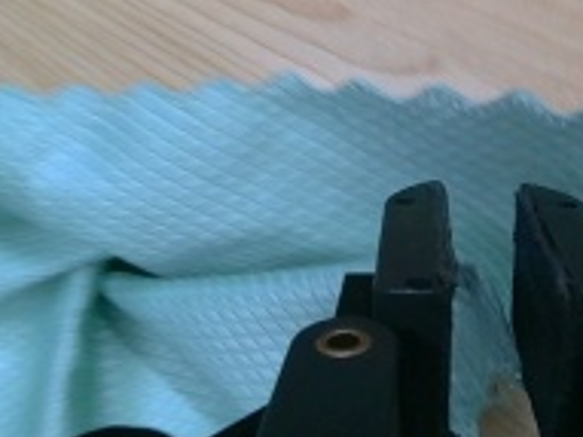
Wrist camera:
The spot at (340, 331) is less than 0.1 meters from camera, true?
yep
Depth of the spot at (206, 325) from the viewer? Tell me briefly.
I'd say 0.140 meters.
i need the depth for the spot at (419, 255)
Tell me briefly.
That's 0.083 meters.
